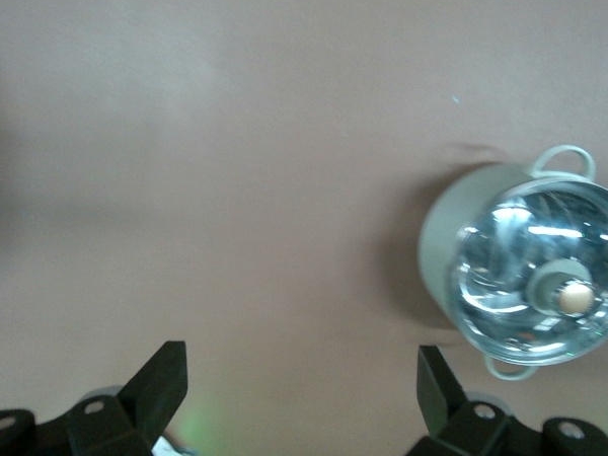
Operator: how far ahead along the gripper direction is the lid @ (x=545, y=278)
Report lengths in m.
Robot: 0.263 meters from the fingertips.
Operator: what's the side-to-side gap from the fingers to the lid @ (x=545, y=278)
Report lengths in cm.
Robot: Looks like 24.9 centimeters to the right.
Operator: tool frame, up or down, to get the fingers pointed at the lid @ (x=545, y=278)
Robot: Shift down.
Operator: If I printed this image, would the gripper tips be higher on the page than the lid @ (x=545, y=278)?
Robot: No.
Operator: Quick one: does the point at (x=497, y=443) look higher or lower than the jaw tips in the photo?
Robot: In the photo, the point at (x=497, y=443) appears lower than the jaw tips.
